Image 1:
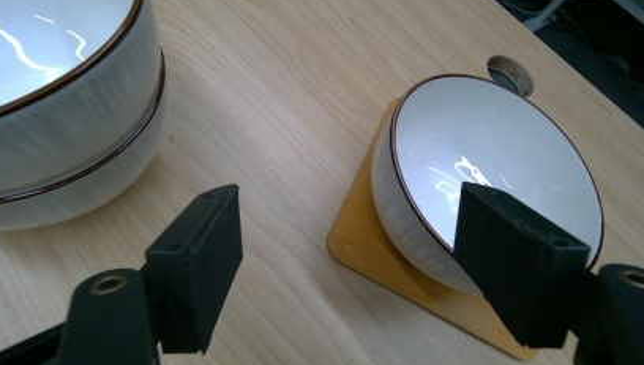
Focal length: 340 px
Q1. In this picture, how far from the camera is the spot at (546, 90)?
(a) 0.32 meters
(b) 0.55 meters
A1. a

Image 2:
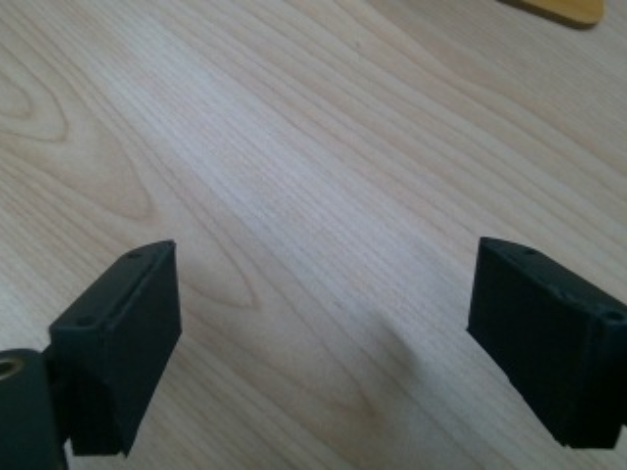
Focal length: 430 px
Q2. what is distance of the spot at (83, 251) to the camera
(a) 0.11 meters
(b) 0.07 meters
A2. a

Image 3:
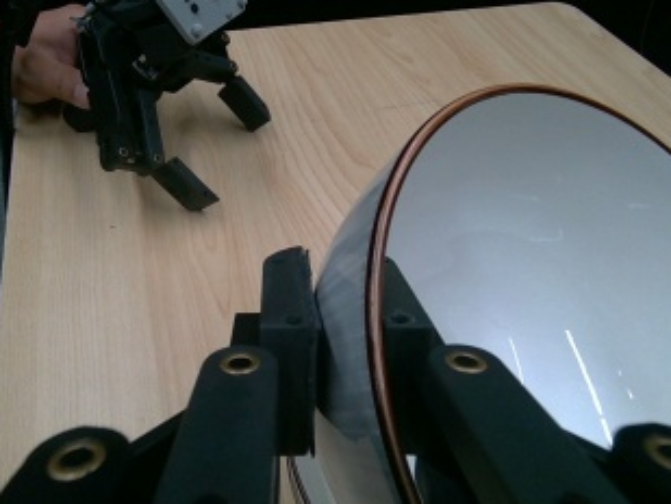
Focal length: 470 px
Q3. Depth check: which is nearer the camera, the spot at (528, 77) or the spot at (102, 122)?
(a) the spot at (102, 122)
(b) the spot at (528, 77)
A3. a

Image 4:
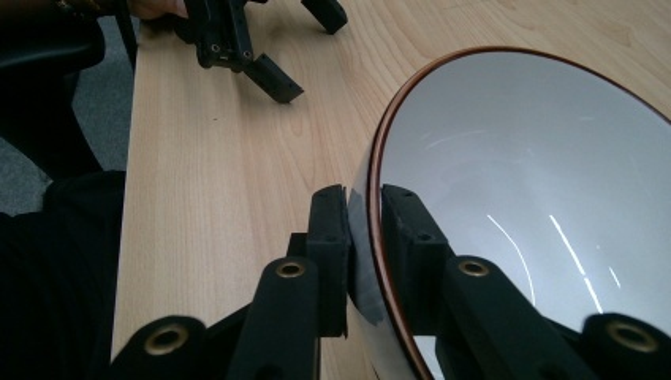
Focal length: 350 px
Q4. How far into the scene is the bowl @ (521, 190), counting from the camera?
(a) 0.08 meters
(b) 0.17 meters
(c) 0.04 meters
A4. b

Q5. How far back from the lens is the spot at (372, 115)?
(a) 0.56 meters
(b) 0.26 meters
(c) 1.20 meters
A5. b

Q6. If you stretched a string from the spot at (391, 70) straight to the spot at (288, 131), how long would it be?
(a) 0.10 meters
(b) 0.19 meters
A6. a

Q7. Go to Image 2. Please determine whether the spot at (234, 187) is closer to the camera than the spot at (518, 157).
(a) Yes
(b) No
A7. a

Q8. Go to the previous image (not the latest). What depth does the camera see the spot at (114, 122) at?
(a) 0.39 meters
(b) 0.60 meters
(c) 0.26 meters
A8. c

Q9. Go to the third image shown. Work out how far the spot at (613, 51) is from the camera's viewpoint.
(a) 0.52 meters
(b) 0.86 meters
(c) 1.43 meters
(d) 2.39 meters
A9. a

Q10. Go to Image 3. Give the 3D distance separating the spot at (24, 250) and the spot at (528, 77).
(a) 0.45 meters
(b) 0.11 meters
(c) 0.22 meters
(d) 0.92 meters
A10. a

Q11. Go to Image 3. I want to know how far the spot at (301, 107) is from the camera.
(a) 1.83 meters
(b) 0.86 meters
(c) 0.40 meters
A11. c

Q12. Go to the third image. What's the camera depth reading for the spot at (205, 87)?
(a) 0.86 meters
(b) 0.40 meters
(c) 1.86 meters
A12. b

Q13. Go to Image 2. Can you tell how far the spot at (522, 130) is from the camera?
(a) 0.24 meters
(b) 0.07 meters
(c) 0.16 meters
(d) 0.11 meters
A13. c

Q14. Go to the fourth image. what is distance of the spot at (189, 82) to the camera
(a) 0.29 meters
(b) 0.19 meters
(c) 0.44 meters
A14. a

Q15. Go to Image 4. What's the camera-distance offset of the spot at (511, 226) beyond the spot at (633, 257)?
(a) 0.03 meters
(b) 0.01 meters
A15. a

